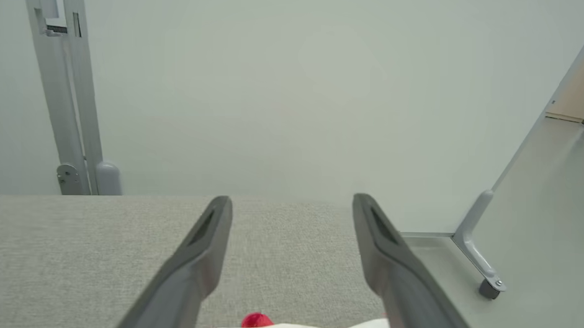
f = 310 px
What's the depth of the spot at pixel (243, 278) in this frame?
About 26.7 cm

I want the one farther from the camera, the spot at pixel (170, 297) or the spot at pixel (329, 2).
The spot at pixel (329, 2)

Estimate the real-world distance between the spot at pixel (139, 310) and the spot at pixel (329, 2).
About 58.8 cm

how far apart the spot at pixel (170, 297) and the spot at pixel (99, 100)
About 58.2 cm

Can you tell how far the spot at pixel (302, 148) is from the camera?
About 68.5 cm

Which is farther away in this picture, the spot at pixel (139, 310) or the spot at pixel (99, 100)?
The spot at pixel (99, 100)

